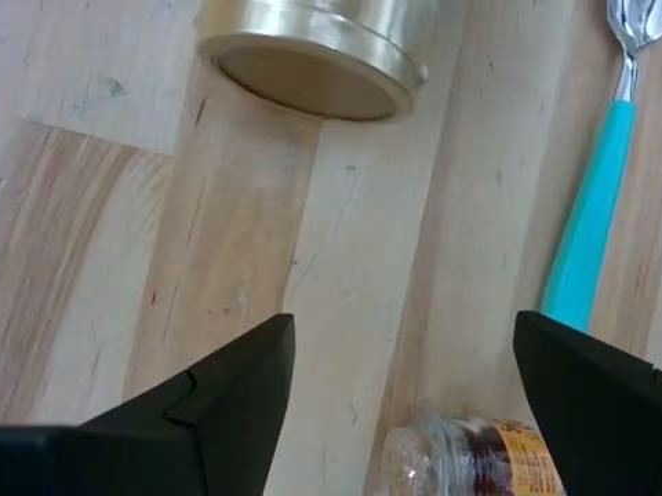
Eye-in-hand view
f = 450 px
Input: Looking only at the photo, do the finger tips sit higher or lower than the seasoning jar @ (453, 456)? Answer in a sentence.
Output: The finger tips are higher in the photo.
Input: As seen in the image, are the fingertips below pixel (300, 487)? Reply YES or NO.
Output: NO.
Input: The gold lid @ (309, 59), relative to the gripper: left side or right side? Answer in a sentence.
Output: With the gripper as reference, the gold lid @ (309, 59) sits to the left.
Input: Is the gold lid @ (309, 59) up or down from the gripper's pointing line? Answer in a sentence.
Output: In the gripper's own frame, pointing straight at the gold lid @ (309, 59) requires the gripper to move up.
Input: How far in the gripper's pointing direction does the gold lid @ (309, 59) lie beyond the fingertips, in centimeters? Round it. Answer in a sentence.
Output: Measured along the approach axis, the fingertips are short of the gold lid @ (309, 59) by 3 cm.
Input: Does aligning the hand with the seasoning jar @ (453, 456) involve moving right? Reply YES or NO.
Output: YES
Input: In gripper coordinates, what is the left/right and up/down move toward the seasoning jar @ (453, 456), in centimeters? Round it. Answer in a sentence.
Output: In the gripper's frame, pointing the fingers straight at the seasoning jar @ (453, 456) calls for a shift of 2 cm right and 5 cm down.
